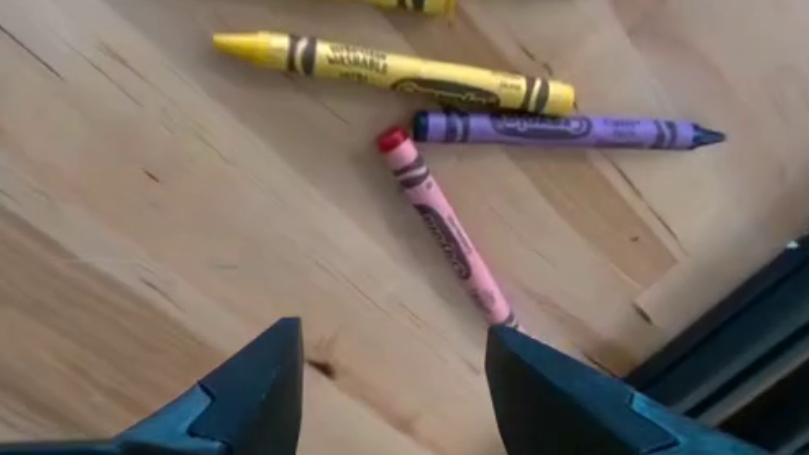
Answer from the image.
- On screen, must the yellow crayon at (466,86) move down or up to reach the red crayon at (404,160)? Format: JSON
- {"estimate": "down"}
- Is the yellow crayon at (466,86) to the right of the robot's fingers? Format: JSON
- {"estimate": true}
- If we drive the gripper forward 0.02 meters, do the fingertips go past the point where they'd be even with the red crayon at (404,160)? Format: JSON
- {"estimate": false}
